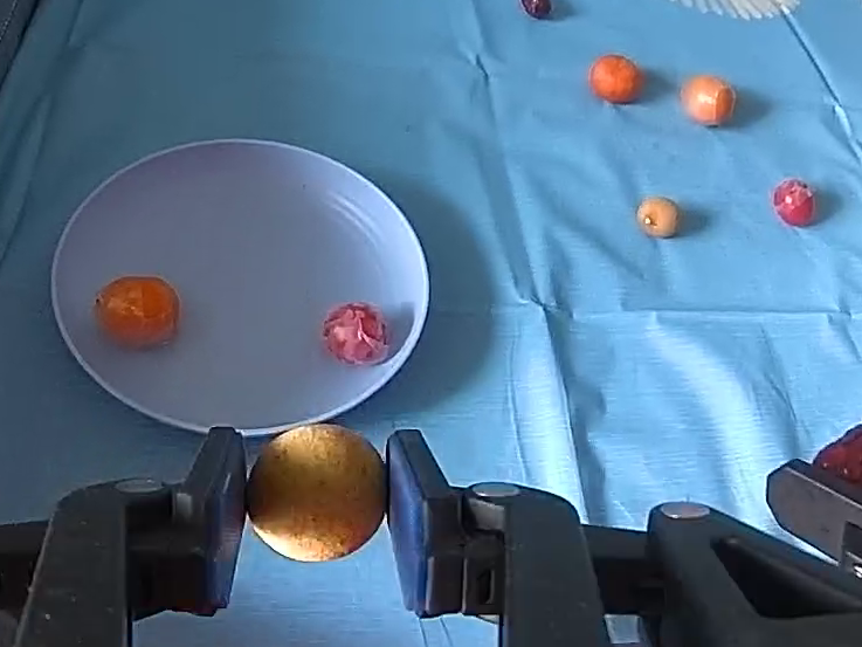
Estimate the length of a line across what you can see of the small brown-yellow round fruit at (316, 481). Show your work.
Actual size ~ 2.2 cm
Edges: (316, 425), (316, 562)
Apparent size = 562 - 425 = 137 px
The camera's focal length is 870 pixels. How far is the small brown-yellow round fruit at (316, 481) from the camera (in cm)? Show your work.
Distance = focal length * actual size / apparent size = 870 * 2.2 / 137 = 14.0 cm
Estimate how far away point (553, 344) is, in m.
0.464
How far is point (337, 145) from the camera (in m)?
0.561
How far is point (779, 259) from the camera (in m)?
0.520
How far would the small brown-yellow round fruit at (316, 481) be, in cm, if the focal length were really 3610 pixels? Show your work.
Distance = focal length * actual size / apparent size = 3610 * 2.2 / 137 = 58.0 cm
